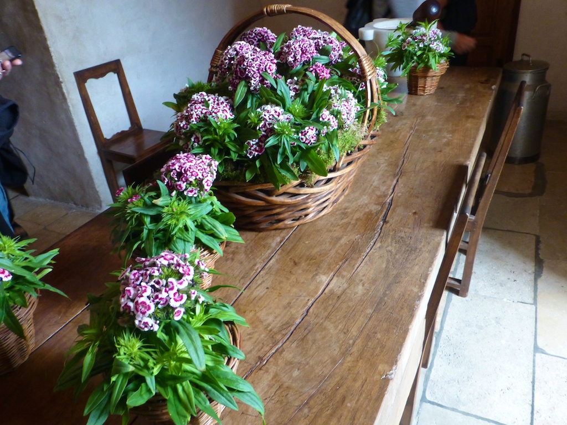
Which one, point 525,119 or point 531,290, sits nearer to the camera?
point 531,290

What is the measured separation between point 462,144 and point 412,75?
0.61 meters

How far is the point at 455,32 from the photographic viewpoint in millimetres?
2494

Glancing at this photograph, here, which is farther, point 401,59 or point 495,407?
point 401,59

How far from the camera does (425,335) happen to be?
1.42m

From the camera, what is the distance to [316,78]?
4.08 feet

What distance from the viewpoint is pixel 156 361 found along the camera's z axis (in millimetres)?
652

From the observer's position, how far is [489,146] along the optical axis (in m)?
3.38

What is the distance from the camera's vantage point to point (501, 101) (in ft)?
9.97

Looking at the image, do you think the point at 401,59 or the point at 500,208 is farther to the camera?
the point at 500,208

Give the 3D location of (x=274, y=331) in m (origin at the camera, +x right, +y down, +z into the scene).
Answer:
(-0.02, 0.25, 0.92)

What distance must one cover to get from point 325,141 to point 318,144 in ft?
0.08

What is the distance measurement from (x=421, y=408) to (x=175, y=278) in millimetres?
1378

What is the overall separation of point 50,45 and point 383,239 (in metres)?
2.16

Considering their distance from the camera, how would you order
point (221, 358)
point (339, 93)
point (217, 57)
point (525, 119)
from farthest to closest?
point (525, 119) > point (217, 57) > point (339, 93) > point (221, 358)

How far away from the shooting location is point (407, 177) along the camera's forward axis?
57.2 inches

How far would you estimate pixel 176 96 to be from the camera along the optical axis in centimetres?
134

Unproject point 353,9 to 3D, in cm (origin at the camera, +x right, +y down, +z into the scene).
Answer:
(42, -123, 268)

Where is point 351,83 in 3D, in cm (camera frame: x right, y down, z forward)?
(20, -39, 133)

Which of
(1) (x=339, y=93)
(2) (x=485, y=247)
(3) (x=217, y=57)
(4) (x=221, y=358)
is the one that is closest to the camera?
(4) (x=221, y=358)

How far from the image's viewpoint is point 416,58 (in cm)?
197

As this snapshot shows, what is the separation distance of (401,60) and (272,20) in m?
2.57

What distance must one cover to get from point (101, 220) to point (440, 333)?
58.8 inches
